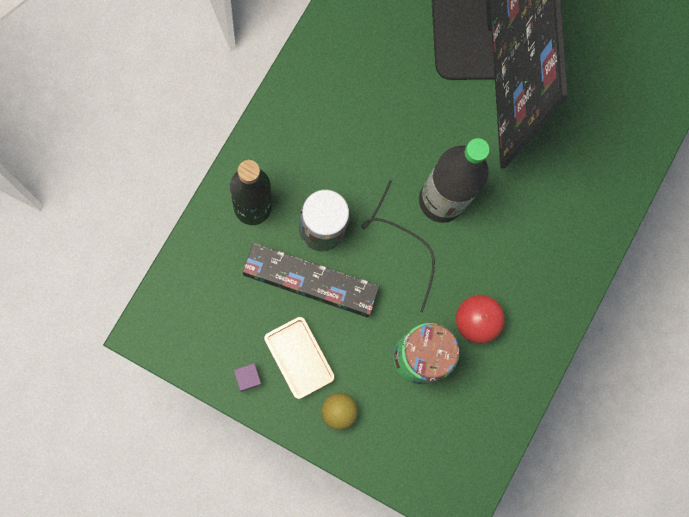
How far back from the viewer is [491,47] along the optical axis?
1696 millimetres

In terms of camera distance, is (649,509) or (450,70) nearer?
(450,70)

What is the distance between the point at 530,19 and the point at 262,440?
119.3cm

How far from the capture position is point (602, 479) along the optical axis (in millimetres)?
2263

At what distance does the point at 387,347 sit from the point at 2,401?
1019 millimetres

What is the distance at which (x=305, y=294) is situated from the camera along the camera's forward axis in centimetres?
158.9

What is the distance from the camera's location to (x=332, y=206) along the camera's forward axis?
4.952 ft

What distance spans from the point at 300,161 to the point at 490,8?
0.392m

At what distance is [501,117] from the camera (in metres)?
1.572

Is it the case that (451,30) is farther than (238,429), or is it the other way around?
(238,429)

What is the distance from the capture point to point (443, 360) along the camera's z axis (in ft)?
4.837

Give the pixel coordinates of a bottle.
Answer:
(455, 181)

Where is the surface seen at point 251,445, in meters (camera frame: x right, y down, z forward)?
(-0.202, 0.407, 2.225)

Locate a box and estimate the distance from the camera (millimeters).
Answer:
(310, 280), 1581 millimeters

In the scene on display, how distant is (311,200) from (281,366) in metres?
0.266

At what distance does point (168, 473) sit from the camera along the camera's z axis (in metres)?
2.204

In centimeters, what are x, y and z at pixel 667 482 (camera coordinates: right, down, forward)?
(72.1, 50.0, 227.1)

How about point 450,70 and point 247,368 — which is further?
point 450,70

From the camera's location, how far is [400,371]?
1577 mm
